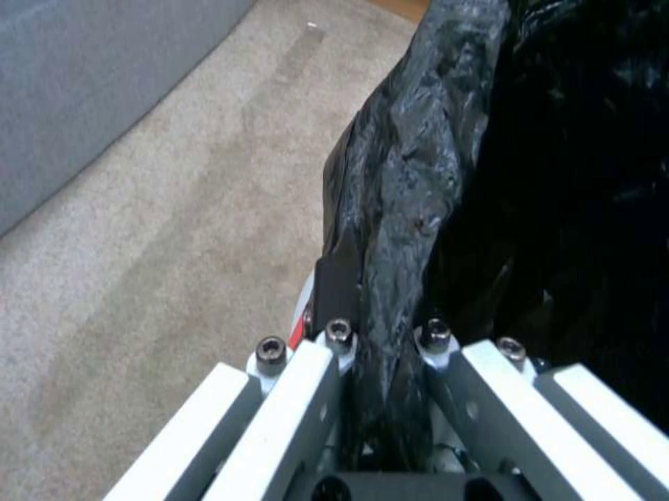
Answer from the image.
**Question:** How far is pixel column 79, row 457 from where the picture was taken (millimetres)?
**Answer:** The depth is 327 mm.

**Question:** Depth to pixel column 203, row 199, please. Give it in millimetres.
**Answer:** Looks like 501 mm.

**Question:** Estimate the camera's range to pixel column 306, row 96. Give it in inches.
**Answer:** 26.2 in from the camera.

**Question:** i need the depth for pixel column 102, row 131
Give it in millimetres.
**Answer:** Estimated at 487 mm.

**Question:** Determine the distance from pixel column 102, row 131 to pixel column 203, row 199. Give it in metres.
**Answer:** roughly 0.161 m

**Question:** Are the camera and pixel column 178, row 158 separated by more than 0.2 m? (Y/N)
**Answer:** Y.

